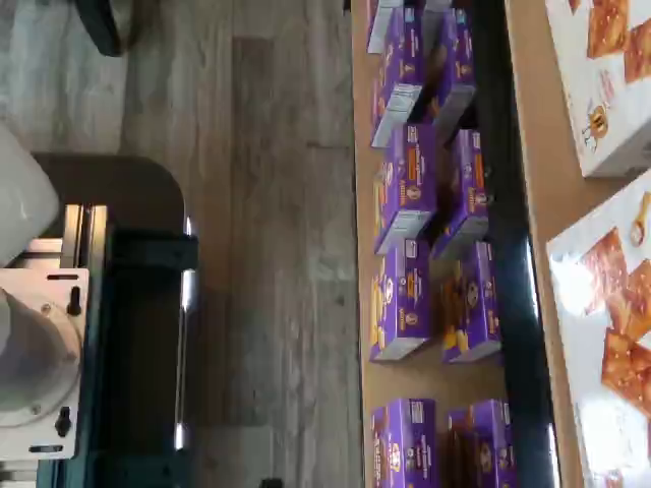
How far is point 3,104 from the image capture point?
1.05 meters

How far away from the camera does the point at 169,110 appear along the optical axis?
1.07 m

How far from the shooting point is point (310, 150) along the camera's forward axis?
1.07 meters

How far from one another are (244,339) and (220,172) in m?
0.29

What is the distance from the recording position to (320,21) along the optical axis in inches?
45.17

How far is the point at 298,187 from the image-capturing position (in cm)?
104.7

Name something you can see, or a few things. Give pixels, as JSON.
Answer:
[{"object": "dark mount", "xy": [133, 346]}]

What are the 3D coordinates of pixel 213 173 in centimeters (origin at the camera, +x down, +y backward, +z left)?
(-13.9, -104.3, 20.6)

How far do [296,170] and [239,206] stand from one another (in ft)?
0.39

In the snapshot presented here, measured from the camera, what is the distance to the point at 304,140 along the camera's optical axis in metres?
1.07

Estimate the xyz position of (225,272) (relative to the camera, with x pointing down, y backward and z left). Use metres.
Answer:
(0.029, -0.994, 0.177)

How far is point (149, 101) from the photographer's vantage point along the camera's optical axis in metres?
1.07

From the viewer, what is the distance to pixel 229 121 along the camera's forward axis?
1074mm
